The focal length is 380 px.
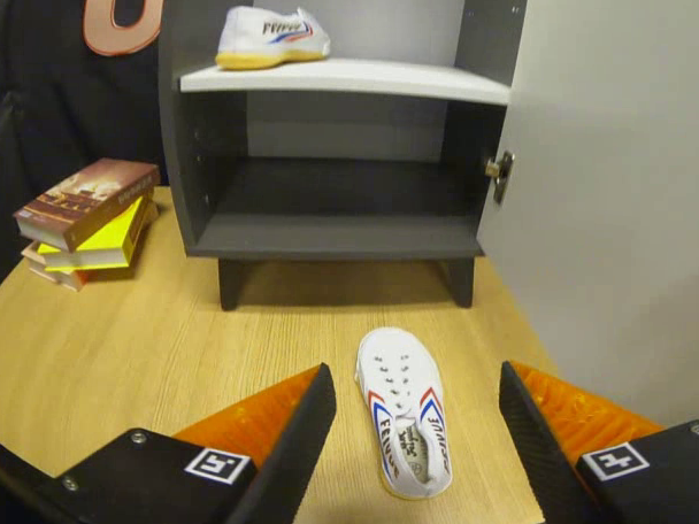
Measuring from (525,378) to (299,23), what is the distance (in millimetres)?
396

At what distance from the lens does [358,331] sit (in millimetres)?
437

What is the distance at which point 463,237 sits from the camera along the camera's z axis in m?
0.414

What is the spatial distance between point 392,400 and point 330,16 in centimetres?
57.2

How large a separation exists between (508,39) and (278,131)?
1.274 ft

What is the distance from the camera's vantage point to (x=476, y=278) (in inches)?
20.72

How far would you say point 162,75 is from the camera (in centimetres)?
25.5

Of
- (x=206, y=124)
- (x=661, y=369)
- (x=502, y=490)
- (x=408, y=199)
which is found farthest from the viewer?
(x=408, y=199)

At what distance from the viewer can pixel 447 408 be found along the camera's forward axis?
349mm

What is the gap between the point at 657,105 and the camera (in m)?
0.141

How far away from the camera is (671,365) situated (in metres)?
0.148

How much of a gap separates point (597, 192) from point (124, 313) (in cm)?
53.8

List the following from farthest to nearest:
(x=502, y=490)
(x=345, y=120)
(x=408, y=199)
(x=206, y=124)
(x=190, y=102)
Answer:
(x=345, y=120) → (x=408, y=199) → (x=206, y=124) → (x=190, y=102) → (x=502, y=490)

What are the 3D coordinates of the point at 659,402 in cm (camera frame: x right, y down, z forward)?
(17.4, 10.7, 15.3)

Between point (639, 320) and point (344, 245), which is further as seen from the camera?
point (344, 245)

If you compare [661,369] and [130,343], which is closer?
[661,369]

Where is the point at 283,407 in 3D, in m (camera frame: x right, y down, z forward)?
(-0.024, 0.057, 0.119)

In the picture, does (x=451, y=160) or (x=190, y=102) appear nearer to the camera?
(x=190, y=102)

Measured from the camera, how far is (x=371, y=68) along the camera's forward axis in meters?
0.367

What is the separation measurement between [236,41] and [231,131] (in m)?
0.215

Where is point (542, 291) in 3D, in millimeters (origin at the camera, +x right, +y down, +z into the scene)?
(159, 32, 286)

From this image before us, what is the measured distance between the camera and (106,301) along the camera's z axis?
449 mm

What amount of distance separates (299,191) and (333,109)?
0.182 metres
